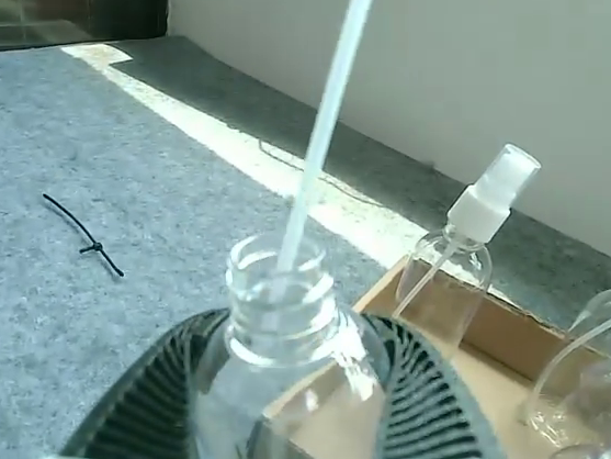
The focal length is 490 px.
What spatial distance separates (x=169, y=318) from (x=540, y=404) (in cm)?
22.2

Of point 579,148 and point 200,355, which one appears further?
point 579,148

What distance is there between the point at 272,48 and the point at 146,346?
43.5cm

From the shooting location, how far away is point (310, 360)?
0.102m

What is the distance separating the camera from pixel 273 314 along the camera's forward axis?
9.8 centimetres

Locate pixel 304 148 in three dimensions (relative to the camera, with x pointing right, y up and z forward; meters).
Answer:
(-0.001, 0.082, 0.504)

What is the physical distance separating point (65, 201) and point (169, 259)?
101 mm

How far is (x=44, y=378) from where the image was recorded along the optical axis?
25.5cm

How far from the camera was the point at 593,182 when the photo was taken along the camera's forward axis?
41.9 cm

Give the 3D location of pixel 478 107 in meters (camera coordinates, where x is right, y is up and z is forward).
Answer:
(0.163, 0.115, 0.462)

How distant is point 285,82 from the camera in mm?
609

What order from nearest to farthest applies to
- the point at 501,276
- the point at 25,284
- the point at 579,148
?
the point at 25,284
the point at 501,276
the point at 579,148

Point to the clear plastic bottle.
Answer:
(281, 384)

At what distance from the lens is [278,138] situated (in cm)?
51.3

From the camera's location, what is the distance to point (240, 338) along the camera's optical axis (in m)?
0.104

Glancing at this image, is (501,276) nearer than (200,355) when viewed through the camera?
No

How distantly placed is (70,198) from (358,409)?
0.341 m

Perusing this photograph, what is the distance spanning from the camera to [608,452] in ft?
0.475
